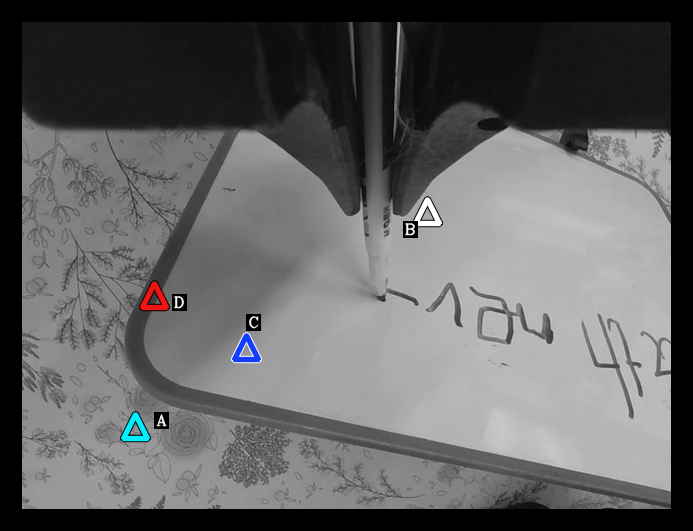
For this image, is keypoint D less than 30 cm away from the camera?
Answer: yes
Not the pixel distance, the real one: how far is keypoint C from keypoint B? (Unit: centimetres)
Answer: around 13.2 cm
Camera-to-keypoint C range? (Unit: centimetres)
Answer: around 15.9 cm
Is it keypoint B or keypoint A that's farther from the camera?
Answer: keypoint A
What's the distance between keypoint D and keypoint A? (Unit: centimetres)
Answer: around 25.4 cm
